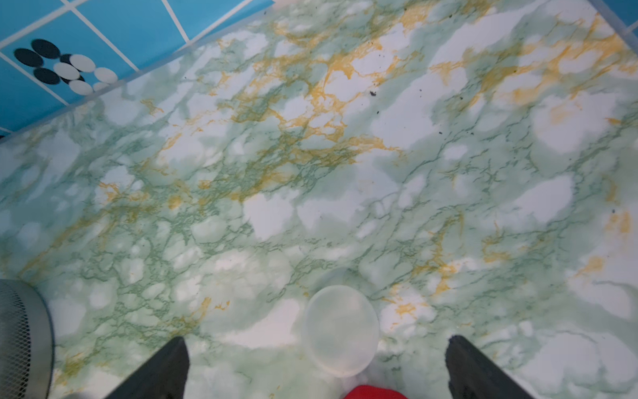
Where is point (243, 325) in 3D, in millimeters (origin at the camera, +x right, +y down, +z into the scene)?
(-60, 94, 212)

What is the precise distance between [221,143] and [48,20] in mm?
243

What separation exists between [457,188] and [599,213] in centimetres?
8.9

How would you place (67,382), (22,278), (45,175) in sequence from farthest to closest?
1. (45,175)
2. (22,278)
3. (67,382)

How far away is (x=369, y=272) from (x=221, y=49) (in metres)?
0.283

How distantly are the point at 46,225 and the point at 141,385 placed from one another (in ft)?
1.070

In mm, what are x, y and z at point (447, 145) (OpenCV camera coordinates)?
(105, -42, 223)

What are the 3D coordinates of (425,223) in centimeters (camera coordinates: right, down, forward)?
(8.1, 1.7, 20.8)

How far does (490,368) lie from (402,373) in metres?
0.126

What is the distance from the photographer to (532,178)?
203mm

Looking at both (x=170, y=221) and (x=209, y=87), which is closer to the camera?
(x=170, y=221)

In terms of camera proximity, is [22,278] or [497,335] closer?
[497,335]

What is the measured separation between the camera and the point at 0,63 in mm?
303

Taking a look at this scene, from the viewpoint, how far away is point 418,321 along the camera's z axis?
190 mm

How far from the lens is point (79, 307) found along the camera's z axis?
0.807 ft

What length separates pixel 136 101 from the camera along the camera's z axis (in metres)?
0.311

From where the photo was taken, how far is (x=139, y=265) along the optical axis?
0.246 m

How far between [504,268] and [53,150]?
48.4cm

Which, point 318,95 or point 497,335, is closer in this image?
point 497,335

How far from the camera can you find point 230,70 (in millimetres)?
294

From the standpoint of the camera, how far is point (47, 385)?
23.0 cm

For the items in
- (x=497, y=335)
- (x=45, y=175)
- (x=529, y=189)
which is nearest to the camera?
(x=497, y=335)

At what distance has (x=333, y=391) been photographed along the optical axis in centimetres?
18.7
